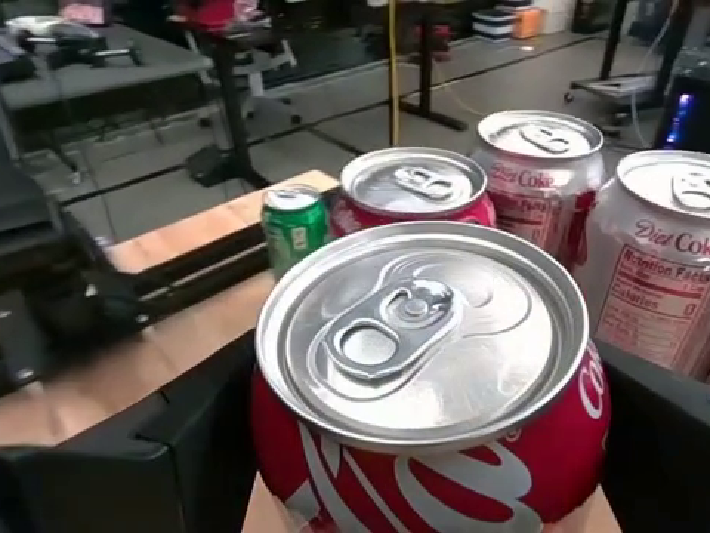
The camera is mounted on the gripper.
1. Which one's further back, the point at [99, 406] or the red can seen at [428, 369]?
The point at [99, 406]
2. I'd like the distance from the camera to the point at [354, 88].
145 inches
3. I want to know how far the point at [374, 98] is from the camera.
138 inches
